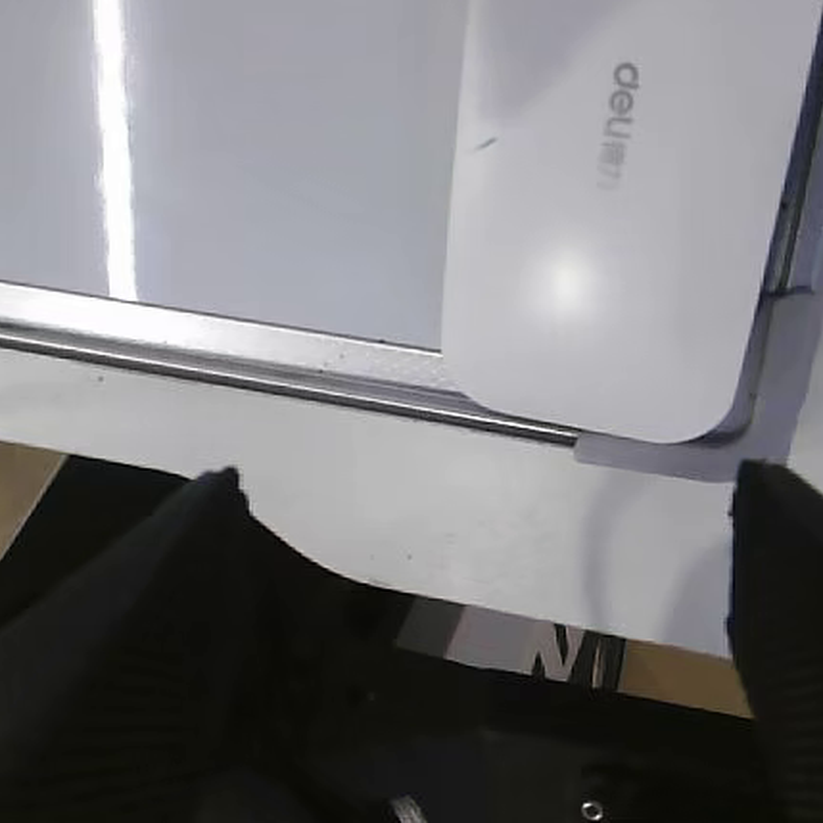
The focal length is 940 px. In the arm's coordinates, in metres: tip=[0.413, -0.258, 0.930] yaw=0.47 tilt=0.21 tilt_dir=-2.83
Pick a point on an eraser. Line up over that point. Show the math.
Eraser: pixel (643, 154)
Where the gripper would land: (552, 314)
Gap right in the picture ≈ 0.016 m
Gap up in the picture ≈ 0.033 m
Picture right, in the arm's axes = (cos(yaw), sin(yaw)) = (cos(0.47), sin(0.47)) = (0.892, 0.453)
Picture up, in the arm's axes = (-sin(yaw), cos(yaw)) = (-0.453, 0.892)
Move = gap right · picture right + gap up · picture up = 0.016 · (0.892, 0.453) + 0.033 · (-0.453, 0.892) = (-0.001, 0.037) m
Goal = tip + move = (0.413, -0.258) + (-0.001, 0.037) = (0.412, -0.221) m
Distance to move = √((-0.001)² + 0.037²) = 0.037 m
Already lined up (within 0.02 m)? 0.037 ≥ 0.02, so no
